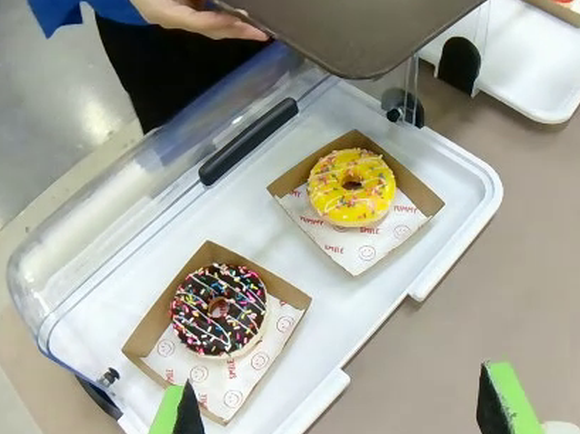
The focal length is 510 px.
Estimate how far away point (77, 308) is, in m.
0.512
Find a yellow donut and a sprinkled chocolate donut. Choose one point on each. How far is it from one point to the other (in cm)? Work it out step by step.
Yellow donut: pixel (350, 182), depth ≈ 54.6 cm
Sprinkled chocolate donut: pixel (217, 309), depth ≈ 46.6 cm
Offset in the image plane ≈ 17.9 cm
Depth offset = 54.6 - 46.6 = 8.0 cm
Straight-line distance = √(offset in the image plane² + depth offset²) = √(17.9² + 8.0²) = 19.6 cm
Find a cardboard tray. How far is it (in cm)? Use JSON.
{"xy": [558, 9], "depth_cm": 70.5}
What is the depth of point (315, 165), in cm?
55.5
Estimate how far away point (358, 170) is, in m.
0.545
